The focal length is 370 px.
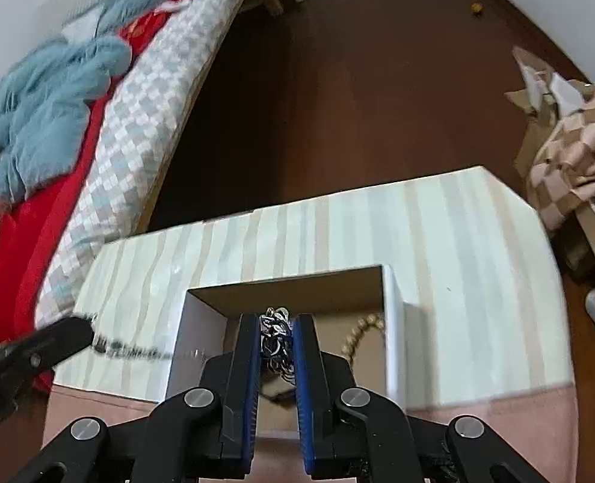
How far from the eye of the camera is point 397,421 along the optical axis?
0.069 metres

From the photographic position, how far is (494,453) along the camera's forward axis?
56mm

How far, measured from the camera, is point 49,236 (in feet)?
1.748

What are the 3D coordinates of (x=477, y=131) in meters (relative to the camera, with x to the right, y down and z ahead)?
(0.511, -0.304, 0.928)

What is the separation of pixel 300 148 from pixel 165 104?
51.3 centimetres

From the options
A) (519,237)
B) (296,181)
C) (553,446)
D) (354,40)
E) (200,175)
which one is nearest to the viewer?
(553,446)

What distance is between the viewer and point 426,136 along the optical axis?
99.0 centimetres

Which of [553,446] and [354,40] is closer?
[553,446]

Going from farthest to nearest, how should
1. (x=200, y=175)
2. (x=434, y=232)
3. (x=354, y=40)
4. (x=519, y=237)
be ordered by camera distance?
(x=354, y=40) → (x=200, y=175) → (x=434, y=232) → (x=519, y=237)

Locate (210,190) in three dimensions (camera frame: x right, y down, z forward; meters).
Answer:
(-0.290, -0.171, 1.217)

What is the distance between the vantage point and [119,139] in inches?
26.56

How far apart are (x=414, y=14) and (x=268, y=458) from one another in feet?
5.604

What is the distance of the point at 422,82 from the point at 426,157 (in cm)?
35.1

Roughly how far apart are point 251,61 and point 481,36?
3.534 ft

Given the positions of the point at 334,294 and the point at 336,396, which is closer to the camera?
the point at 336,396

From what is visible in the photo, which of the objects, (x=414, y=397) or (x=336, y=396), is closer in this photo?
(x=336, y=396)

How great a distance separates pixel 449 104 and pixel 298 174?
52.1cm

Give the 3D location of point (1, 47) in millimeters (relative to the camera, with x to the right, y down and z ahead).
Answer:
(-1936, -1278, 1604)

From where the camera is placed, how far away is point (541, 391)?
0.220 metres

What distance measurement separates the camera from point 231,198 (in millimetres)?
1158

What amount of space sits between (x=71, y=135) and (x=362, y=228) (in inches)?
25.72

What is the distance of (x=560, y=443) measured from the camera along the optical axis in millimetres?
193

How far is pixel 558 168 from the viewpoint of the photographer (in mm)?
484
